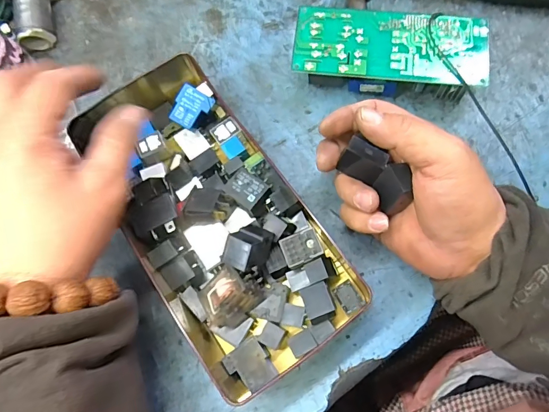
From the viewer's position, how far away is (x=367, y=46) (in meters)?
0.326

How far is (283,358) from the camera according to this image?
0.989ft

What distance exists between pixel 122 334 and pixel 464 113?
1.027 feet

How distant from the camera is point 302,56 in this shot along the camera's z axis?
0.332 metres

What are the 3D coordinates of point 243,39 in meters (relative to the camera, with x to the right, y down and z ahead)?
(-0.029, -0.160, 0.391)

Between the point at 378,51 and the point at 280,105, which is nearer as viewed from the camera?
the point at 378,51

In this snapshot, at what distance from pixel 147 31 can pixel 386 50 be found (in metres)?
0.238

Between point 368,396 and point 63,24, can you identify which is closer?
point 63,24

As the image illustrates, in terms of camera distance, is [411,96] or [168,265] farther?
[411,96]

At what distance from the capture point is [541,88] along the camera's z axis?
336 millimetres

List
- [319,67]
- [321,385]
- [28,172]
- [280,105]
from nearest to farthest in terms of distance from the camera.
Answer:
[28,172] < [321,385] < [319,67] < [280,105]

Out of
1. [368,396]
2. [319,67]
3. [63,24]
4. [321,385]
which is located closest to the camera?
[321,385]

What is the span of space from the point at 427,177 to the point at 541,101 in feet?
0.605

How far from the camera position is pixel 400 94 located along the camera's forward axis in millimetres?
352

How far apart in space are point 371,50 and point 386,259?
171 mm

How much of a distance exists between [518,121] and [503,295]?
0.571 feet

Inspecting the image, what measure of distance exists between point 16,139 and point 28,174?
2.1 cm

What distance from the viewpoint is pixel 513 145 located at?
0.325m

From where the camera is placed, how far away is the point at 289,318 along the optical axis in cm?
29.1

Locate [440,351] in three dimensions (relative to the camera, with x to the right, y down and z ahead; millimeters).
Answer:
(203, 176, 478)

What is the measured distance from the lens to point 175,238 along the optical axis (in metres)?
0.302

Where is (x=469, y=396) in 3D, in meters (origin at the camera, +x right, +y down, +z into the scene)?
(0.183, 0.178, 0.366)

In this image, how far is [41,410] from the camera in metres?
0.208
